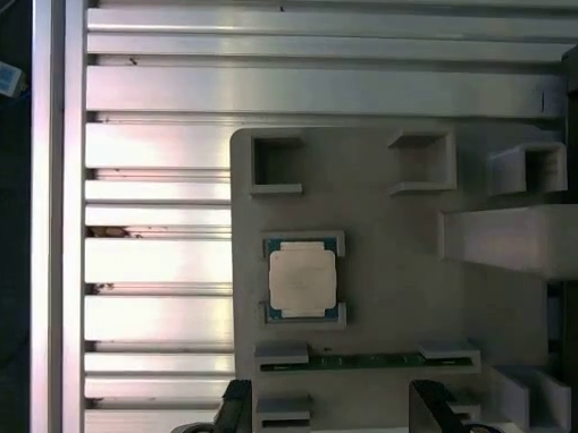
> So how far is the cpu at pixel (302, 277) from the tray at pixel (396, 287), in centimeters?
The distance is about 6.7 cm.
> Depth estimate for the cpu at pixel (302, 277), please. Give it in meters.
The depth is 0.289 m.
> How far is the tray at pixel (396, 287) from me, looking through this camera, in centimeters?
That's 30.4 cm.
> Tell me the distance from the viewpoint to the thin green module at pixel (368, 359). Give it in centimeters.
It's 29.5 cm away.
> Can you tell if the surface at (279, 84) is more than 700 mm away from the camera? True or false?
False.
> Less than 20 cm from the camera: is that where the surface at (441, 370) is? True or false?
False.
